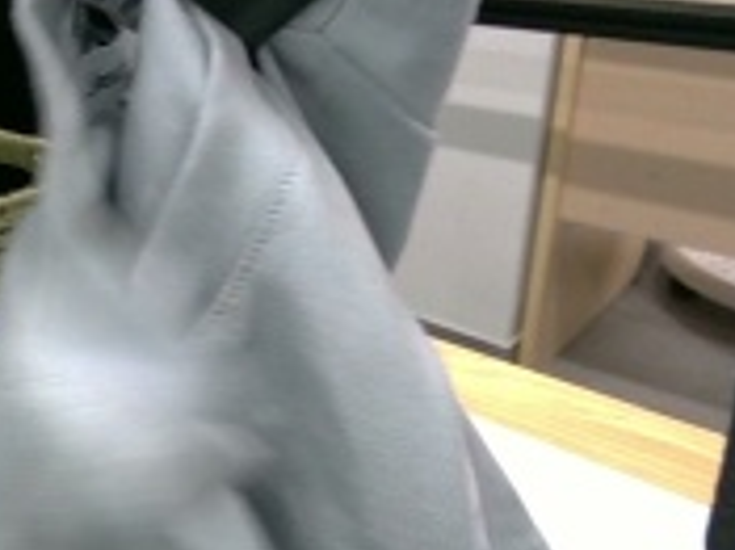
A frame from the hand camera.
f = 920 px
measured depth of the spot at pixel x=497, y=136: 1.52 m
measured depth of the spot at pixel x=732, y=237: 1.44 m
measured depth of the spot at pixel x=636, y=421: 0.52 m
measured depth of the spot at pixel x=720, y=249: 1.46 m
